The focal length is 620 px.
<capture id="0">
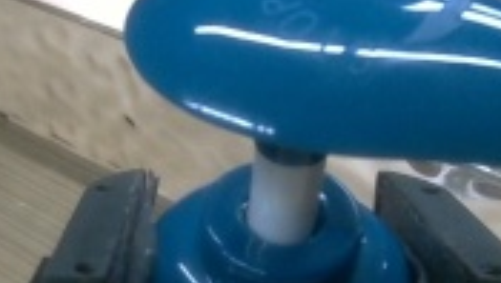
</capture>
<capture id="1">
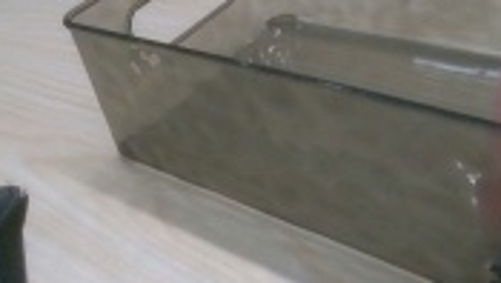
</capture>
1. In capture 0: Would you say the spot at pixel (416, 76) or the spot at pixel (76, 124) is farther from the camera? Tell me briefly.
The spot at pixel (76, 124).
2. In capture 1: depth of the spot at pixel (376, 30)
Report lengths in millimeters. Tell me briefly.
Its depth is about 362 millimetres.
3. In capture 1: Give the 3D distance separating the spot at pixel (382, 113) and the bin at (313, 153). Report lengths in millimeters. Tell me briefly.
About 38 millimetres.
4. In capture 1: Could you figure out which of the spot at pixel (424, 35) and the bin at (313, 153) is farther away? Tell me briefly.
Probably the spot at pixel (424, 35).
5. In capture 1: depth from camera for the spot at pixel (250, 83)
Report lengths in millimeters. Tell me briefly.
The spot at pixel (250, 83) sits about 214 millimetres away.
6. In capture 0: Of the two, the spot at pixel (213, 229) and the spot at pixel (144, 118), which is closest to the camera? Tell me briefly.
Looks like the spot at pixel (213, 229).
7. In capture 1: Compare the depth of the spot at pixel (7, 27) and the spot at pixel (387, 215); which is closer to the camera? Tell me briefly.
The spot at pixel (387, 215) is nearer.
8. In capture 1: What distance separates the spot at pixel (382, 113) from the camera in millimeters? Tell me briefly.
That's 187 millimetres.
